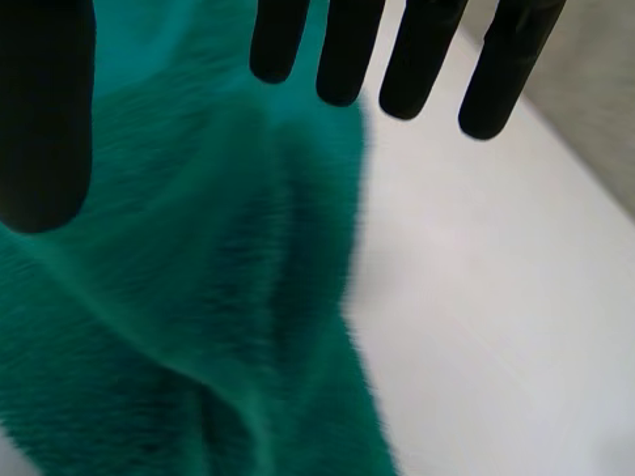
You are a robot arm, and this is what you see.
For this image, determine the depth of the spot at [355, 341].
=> 23.1 cm
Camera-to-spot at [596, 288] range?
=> 41.5 cm
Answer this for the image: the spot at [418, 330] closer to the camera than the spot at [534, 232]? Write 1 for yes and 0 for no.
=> 1
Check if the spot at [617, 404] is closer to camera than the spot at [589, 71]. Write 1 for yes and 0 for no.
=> 1
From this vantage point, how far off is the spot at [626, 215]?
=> 57.4 cm
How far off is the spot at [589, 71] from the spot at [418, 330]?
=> 45.7 cm
